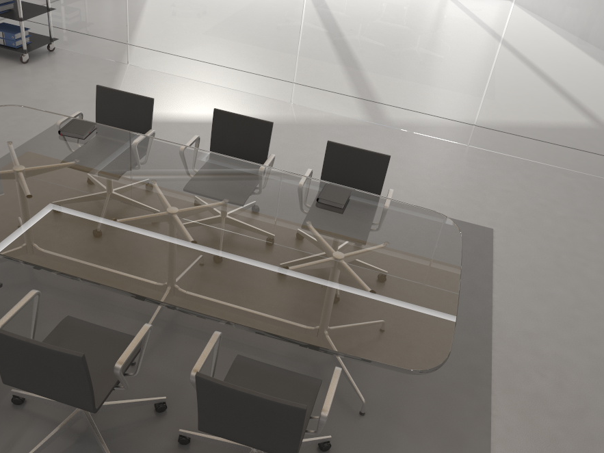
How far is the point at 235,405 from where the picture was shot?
7.33 ft

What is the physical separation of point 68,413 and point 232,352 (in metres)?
0.89

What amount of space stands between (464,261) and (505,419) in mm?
1412

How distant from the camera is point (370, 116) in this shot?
625 cm

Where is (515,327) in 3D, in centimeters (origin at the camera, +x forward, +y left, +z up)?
(389, -137, -65)

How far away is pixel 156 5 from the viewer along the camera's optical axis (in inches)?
246

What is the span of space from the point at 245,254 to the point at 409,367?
97 cm

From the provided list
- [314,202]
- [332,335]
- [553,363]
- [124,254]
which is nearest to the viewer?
[332,335]

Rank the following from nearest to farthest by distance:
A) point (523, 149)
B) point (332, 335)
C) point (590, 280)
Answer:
point (332, 335)
point (590, 280)
point (523, 149)

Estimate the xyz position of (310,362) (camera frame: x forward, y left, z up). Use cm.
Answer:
(340, -5, -76)

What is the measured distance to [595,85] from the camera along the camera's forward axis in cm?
551

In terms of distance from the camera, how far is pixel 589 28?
5.28 metres

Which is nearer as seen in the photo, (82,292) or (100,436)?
(100,436)

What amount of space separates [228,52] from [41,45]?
2.00 m

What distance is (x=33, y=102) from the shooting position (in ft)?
18.4

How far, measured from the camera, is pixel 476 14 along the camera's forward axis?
18.0 feet

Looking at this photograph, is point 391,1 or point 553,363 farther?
point 391,1

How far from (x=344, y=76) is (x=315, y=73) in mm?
298

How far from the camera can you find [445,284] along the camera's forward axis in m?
2.96

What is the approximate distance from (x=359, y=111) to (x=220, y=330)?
11.3ft

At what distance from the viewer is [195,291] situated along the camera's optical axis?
2.67m

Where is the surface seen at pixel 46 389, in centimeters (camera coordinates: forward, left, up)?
(242, 101, -65)

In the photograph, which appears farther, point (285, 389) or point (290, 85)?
point (290, 85)
